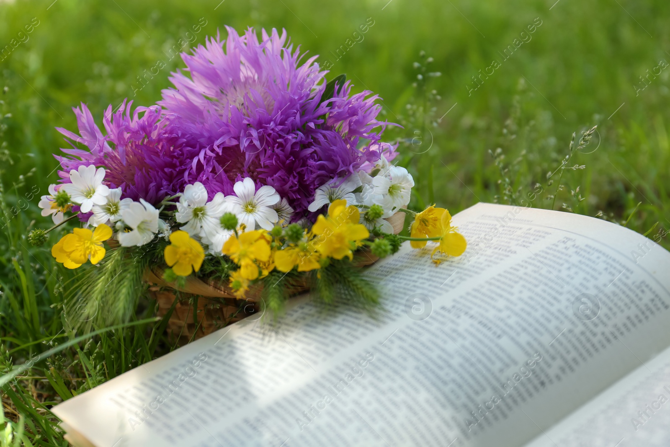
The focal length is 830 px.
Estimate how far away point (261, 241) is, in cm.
32.0
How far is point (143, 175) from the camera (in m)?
0.341
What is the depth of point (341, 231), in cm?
32.5
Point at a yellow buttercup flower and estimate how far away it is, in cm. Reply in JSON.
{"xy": [82, 246], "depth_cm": 33.1}
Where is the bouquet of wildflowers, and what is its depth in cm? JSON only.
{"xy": [234, 182], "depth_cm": 35.6}
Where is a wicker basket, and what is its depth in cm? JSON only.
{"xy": [218, 298], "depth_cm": 36.1}
